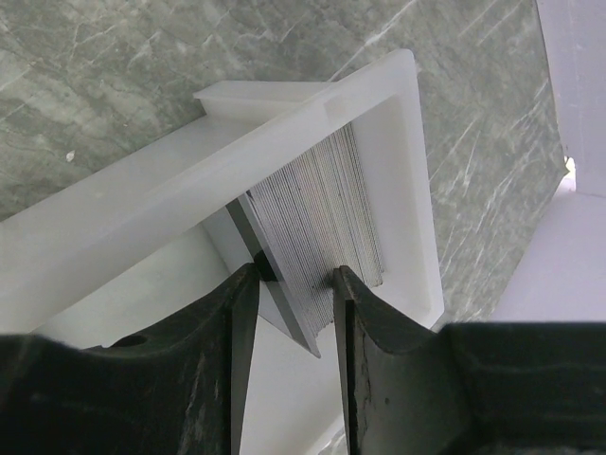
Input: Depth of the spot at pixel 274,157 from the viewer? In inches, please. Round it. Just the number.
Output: 4
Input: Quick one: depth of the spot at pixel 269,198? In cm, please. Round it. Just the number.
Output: 12
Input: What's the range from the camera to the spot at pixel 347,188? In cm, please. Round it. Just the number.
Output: 14
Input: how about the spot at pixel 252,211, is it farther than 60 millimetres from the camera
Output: yes
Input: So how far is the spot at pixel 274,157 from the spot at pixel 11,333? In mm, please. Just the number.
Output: 62
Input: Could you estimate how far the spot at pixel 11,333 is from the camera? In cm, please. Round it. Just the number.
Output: 7
